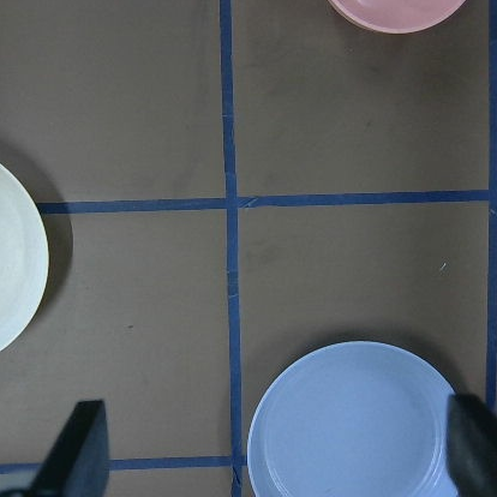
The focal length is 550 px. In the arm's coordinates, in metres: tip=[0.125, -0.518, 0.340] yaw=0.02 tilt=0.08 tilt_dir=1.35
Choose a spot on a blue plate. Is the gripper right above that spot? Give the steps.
Blue plate: pixel (354, 420)
Spot straight below the gripper: (239, 267)
Offset right in the picture ≈ 0.104 m
Offset up in the picture ≈ -0.146 m
Picture right, in the arm's axes = (cos(yaw), sin(yaw)) = (cos(0.02), sin(0.02)) = (1.000, 0.020)
Picture up, in the arm's axes = (-sin(yaw), cos(yaw)) = (-0.020, 1.000)
Move = offset right × picture right + offset up × picture up = 0.104 × (1.000, 0.020) + (-0.146) × (-0.020, 1.000) = (0.107, -0.144) m
New position = tip + move = (0.125, -0.518) + (0.107, -0.144) = (0.232, -0.662) m
Length of the move = √(0.107² + (-0.144)²) = 0.179 m
Lined up (within 0.02 m)? 0.179 ≥ 0.02, so no
